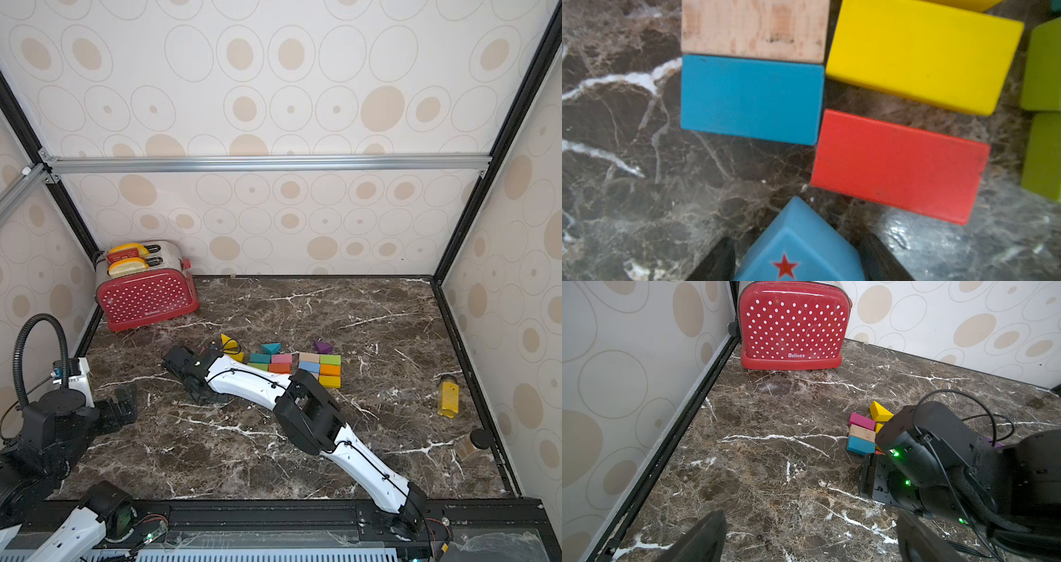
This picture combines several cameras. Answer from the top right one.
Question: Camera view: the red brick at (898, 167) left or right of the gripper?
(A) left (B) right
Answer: B

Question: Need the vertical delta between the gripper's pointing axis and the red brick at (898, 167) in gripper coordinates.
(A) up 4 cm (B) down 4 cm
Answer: A

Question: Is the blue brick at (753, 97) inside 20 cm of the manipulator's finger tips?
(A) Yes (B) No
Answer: A

